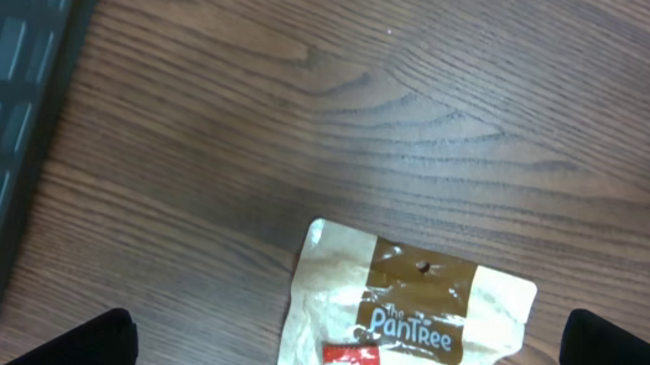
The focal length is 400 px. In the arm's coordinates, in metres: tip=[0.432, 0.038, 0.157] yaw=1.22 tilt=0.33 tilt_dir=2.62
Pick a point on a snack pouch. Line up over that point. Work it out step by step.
Snack pouch: pixel (389, 296)
Spot straight below the gripper: (327, 211)
Offset right in the image ≈ 0.038 m
Offset up in the image ≈ -0.052 m
Image right, in the arm's axes = (cos(yaw), sin(yaw)) = (cos(1.22), sin(1.22)) = (0.344, 0.939)
Image up, in the arm's axes = (-sin(yaw), cos(yaw)) = (-0.939, 0.344)
Move = offset right × image right + offset up × image up = 0.038 × (0.344, 0.939) + (-0.052) × (-0.939, 0.344) = (0.062, 0.018) m
New position = tip + move = (0.432, 0.038) + (0.062, 0.018) = (0.494, 0.056) m
Length of the move = √(0.062² + 0.018²) = 0.065 m
Lined up to begin with (within 0.02 m)? 0.065 ≥ 0.02, so no
